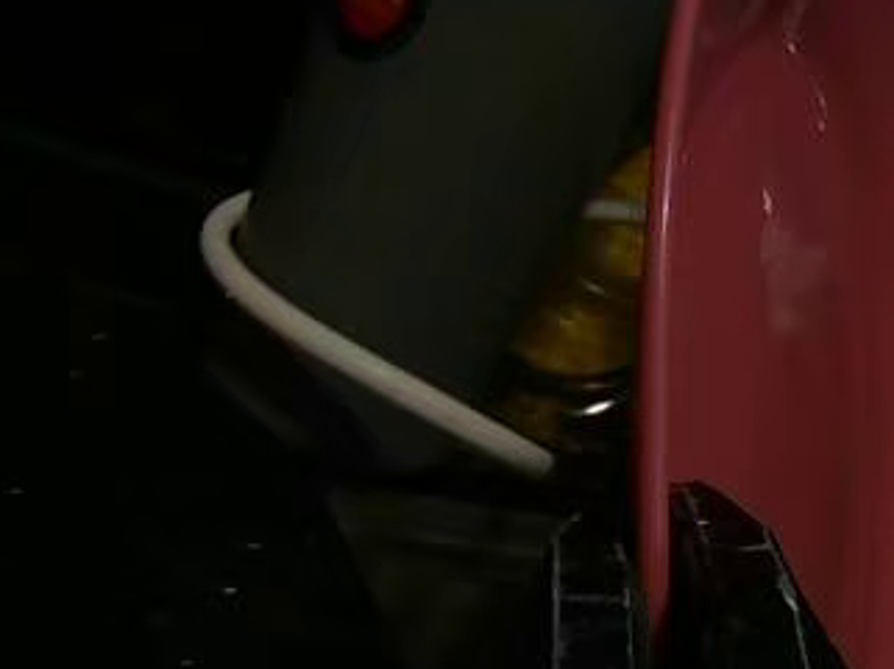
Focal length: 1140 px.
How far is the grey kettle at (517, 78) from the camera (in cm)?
38.6
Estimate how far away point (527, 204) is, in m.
0.396
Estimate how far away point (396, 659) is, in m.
0.330
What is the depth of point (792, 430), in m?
0.212
